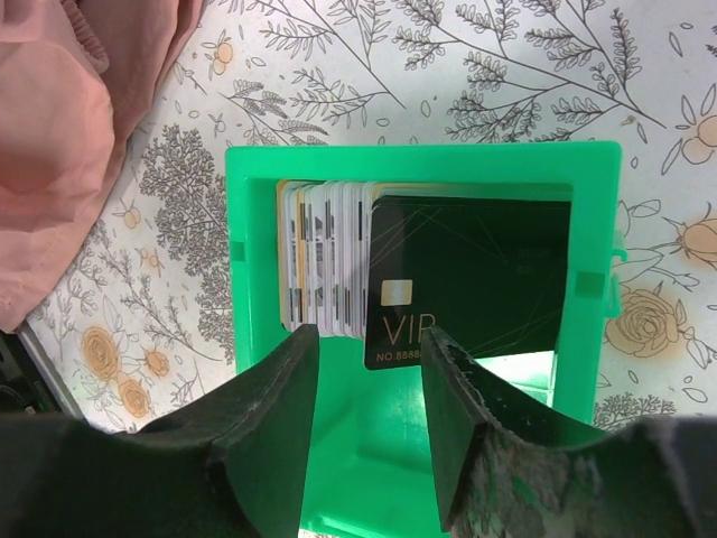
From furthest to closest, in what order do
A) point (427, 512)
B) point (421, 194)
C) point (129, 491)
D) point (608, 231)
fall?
point (427, 512)
point (421, 194)
point (608, 231)
point (129, 491)

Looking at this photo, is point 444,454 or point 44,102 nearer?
point 444,454

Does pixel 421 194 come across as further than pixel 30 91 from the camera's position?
No

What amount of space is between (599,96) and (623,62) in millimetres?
14

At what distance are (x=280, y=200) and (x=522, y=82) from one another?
106 mm

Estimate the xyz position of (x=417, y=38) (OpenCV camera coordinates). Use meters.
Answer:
(0.025, -0.097, 0.204)

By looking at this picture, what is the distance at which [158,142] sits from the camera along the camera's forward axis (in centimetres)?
28.0

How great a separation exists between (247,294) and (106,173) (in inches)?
6.92

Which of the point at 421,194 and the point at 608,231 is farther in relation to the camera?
the point at 421,194

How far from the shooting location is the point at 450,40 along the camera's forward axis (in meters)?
0.199

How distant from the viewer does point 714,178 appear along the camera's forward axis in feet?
0.546

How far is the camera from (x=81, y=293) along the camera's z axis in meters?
0.336

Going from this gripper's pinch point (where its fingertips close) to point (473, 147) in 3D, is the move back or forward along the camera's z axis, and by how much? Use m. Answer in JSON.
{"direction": "back", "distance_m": 0.018}

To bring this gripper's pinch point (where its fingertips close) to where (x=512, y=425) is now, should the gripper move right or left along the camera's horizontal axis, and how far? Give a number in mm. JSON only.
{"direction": "right", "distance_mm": 20}

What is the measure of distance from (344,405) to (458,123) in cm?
14.1

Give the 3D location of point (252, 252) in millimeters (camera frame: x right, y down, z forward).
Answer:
(-36, -5, 166)

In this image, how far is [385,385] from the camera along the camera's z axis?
0.779 feet

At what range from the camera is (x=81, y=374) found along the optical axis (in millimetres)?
353

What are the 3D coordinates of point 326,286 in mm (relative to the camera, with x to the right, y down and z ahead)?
(-11, 6, 167)

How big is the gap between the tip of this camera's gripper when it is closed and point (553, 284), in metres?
0.064

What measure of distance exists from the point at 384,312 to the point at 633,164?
109 mm

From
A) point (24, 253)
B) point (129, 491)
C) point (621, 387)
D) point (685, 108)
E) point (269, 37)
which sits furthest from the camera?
point (24, 253)

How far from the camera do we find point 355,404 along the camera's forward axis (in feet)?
0.798

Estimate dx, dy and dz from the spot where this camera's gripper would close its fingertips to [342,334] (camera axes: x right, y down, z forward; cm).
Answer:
(-0.9, 0.3, 1.9)

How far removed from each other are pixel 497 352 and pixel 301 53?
164 mm

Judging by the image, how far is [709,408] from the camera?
7.04 inches

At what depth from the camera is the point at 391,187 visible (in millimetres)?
147
